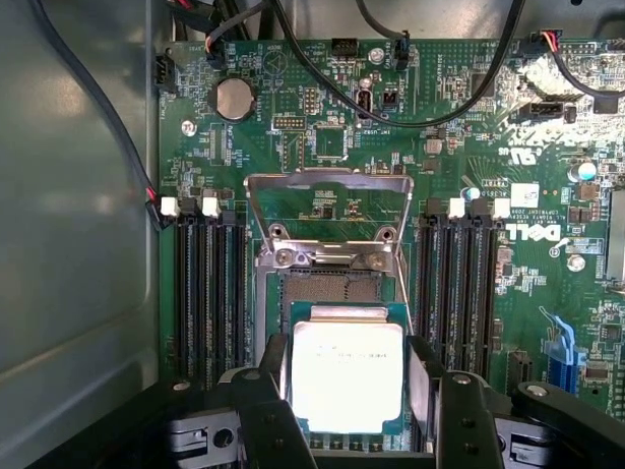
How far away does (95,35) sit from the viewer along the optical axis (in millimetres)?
158

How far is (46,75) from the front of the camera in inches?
5.27

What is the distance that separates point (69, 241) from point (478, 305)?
0.602 feet

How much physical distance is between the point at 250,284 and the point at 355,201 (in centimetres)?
6.9

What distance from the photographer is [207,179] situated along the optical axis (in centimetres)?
21.0

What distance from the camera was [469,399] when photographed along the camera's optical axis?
91 millimetres

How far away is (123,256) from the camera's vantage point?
18.5cm

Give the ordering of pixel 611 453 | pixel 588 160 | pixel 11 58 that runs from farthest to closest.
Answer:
pixel 588 160, pixel 11 58, pixel 611 453

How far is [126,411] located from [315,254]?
0.123m

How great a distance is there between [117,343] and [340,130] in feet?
0.483

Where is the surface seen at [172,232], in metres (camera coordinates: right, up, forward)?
(-0.073, 0.001, 0.209)

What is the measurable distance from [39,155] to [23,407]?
0.083m

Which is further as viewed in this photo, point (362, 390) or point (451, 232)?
point (451, 232)

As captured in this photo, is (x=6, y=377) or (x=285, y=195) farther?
(x=285, y=195)

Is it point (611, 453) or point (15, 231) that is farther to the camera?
point (15, 231)

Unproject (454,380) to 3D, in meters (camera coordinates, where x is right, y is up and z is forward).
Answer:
(0.037, -0.038, 0.102)

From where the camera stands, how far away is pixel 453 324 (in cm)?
20.0

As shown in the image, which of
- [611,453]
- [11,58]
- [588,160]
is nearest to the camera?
[611,453]

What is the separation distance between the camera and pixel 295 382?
0.457 feet

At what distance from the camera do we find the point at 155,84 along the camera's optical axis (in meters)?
0.200

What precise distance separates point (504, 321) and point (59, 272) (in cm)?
20.0

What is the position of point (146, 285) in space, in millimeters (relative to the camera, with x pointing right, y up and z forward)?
(-86, -26, 208)

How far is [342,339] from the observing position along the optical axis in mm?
139
